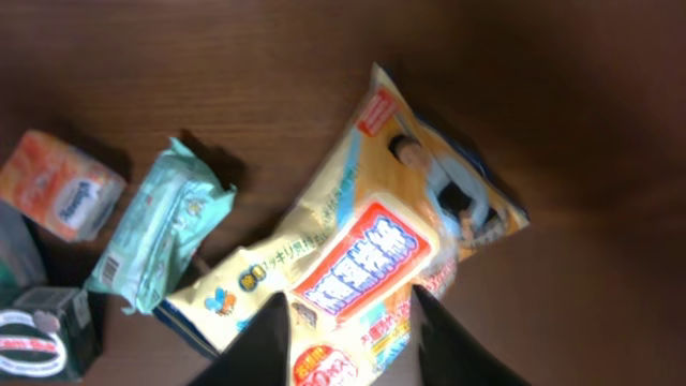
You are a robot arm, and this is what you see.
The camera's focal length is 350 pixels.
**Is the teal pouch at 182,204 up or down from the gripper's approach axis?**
down

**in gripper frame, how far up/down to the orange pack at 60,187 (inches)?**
1.0 in down

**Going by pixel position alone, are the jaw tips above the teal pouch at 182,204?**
no

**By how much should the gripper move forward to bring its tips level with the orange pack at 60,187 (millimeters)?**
about 146 mm

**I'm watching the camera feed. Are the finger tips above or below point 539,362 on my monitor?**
above

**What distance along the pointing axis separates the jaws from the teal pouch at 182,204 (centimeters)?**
about 13.0 cm

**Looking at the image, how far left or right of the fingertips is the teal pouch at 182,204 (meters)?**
0.103 m left

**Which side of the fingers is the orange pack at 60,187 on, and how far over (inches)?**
7.7 in left

